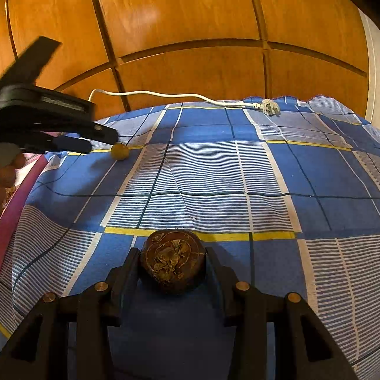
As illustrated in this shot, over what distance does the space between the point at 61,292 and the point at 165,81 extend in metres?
0.472

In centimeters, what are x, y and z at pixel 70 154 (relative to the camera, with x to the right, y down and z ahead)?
(-22.8, -7.5, 28.9)

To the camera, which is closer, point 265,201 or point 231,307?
point 231,307

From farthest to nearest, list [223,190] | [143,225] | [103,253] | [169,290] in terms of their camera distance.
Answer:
[223,190], [143,225], [103,253], [169,290]

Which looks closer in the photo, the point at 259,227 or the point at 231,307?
the point at 231,307

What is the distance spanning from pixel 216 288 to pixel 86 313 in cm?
5.9

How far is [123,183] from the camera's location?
0.201 m

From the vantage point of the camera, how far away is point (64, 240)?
13.8cm

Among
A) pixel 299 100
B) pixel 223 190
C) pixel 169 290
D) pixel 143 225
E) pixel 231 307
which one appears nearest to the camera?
pixel 231 307

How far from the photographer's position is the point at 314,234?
0.387 feet

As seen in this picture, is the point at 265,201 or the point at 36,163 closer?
the point at 265,201

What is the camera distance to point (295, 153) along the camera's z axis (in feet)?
0.675

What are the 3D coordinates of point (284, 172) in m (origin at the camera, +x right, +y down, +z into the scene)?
(0.105, -0.021, 0.180)

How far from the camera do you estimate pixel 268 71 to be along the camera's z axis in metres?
0.348

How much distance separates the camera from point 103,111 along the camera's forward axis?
45.8 centimetres

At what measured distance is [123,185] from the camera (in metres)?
0.197

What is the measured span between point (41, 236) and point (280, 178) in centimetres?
24.9

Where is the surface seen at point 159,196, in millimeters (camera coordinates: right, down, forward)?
(-30, 7, 174)

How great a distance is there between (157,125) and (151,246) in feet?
0.853

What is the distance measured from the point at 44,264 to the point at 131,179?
13.5 centimetres

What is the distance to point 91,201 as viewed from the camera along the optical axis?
18.2cm

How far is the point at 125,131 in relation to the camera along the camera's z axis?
326 millimetres

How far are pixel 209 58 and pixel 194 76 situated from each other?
61 mm
